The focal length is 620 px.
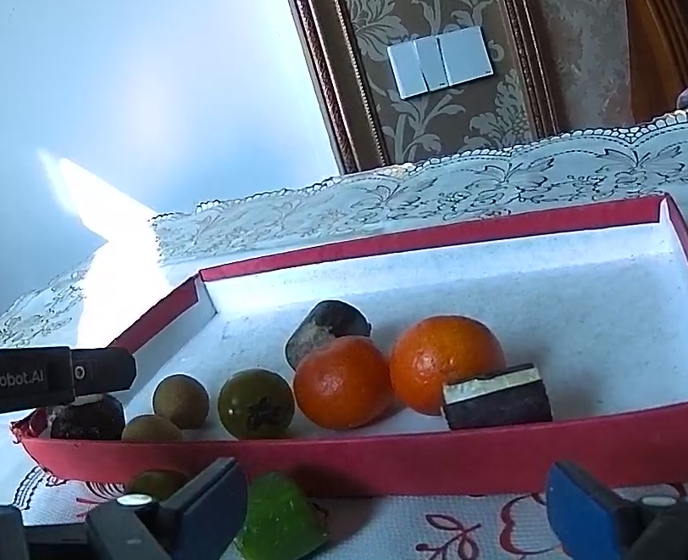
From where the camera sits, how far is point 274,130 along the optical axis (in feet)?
3.238

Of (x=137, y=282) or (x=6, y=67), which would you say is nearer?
(x=137, y=282)

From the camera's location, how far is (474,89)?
3.362ft

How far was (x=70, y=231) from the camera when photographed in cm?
96.3

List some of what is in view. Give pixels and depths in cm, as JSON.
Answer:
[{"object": "red tray", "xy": [500, 456], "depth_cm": 18.8}, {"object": "dark fruit", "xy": [88, 418], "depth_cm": 28.5}]

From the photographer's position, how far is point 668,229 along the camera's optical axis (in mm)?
313

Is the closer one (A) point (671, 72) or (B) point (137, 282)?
(B) point (137, 282)

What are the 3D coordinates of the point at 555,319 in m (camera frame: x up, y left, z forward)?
(-0.019, -0.102, 0.295)

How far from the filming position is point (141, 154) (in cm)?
96.3

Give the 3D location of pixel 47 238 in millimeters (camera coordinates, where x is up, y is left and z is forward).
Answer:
(72, 487, 954)

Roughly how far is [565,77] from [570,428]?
43.28 inches

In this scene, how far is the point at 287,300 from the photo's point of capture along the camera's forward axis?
419mm

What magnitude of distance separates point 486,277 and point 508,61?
79.8 cm

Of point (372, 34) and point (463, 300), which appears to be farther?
point (372, 34)

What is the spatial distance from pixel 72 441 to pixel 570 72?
1129 millimetres

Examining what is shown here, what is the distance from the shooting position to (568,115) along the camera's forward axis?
113.8 centimetres

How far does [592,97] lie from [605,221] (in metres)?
0.948

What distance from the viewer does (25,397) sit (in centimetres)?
17.4
